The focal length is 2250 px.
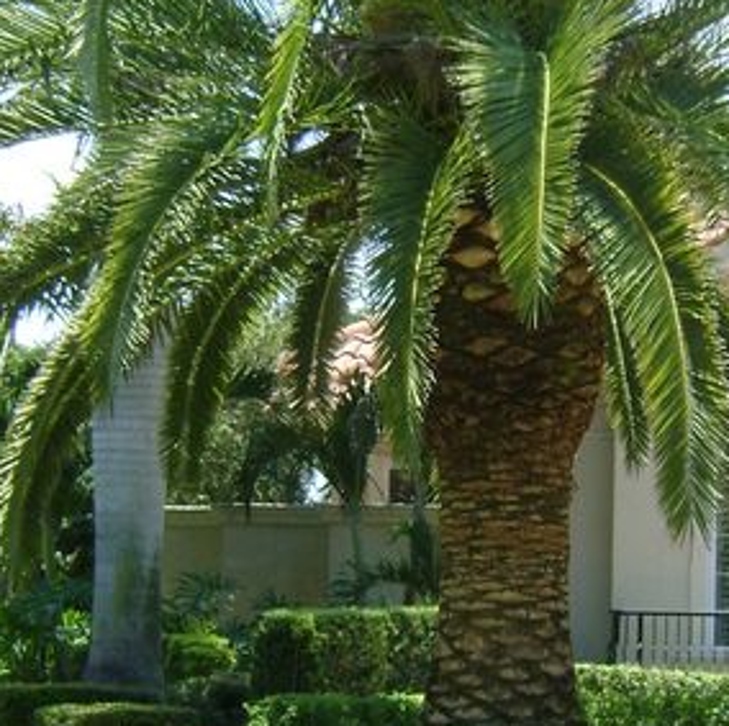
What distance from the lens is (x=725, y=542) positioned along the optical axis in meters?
20.5

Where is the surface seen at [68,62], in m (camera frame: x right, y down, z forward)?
(-1.62, -1.64, 12.28)

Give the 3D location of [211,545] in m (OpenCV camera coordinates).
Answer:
(-1.80, 2.14, 26.79)

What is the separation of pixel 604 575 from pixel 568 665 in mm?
8318

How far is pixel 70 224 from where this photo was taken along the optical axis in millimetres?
13118

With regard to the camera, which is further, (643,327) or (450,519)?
(450,519)

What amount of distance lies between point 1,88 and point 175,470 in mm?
3691

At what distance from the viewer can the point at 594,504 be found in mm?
21632

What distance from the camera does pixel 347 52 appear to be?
12.3m

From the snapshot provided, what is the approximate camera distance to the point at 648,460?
1954cm

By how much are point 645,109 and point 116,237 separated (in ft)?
9.78

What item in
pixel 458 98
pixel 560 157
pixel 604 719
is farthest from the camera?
pixel 604 719

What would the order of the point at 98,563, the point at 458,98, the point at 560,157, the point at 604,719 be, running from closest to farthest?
the point at 560,157 → the point at 458,98 → the point at 604,719 → the point at 98,563

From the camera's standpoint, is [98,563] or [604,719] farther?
[98,563]

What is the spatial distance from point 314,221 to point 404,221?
254 cm

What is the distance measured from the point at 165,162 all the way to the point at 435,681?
144 inches

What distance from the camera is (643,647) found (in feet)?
66.2

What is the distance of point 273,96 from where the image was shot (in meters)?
10.0

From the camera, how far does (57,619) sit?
859 inches

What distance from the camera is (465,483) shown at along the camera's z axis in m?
13.1

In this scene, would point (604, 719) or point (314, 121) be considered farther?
point (604, 719)

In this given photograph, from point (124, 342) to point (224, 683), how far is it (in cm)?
769

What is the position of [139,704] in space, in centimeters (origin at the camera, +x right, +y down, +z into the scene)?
(-163, 247, 1664)
